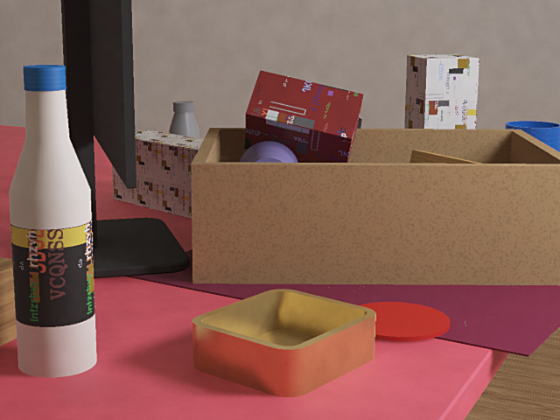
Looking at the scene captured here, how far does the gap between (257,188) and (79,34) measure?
0.828ft

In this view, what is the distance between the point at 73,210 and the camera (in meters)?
0.724

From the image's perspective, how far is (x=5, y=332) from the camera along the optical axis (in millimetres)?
812

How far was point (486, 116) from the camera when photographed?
4285mm

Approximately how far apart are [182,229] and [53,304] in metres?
0.477

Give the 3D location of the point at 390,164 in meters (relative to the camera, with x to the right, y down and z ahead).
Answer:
(0.108, -0.045, 0.958)

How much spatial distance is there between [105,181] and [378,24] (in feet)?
9.400

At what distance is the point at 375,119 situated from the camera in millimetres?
4269

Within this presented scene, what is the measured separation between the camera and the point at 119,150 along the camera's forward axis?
0.816 meters

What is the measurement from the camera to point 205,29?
163.69 inches

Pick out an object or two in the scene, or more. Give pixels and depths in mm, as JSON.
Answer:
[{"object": "bottle", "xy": [52, 237], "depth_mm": 720}, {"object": "tray", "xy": [287, 328], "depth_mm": 843}]

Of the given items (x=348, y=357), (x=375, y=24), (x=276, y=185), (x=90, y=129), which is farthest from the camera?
(x=375, y=24)

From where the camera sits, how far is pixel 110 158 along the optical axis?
892mm

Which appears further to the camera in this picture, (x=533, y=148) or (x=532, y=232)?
(x=533, y=148)

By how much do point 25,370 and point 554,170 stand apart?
52.7 cm

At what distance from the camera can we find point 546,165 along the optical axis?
953mm

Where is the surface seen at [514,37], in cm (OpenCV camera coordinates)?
(100.3, -74.0, 421.4)

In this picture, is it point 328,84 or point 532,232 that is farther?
point 328,84
